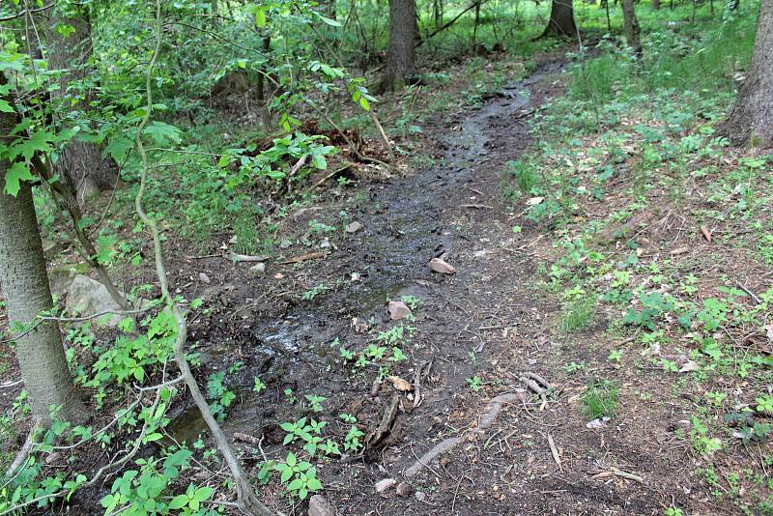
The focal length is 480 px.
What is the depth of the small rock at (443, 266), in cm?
487.1
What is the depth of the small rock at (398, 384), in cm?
351.1
